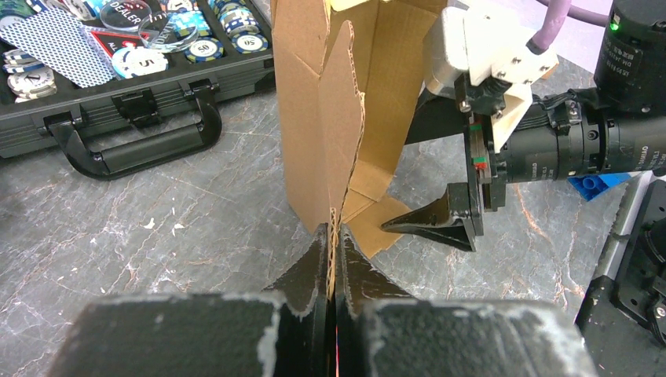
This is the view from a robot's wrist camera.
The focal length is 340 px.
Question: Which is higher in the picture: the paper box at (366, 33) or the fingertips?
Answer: The paper box at (366, 33) is higher in the picture.

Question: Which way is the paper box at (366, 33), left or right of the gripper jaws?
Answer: I'm going with right.

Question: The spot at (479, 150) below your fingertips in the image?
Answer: No.

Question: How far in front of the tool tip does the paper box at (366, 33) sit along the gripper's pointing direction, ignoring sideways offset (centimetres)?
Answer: 16.5 centimetres or so.

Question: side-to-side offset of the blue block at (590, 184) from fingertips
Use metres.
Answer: 0.290 metres to the right, roughly.

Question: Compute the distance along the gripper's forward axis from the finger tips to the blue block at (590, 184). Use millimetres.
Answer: About 164 millimetres along the axis.

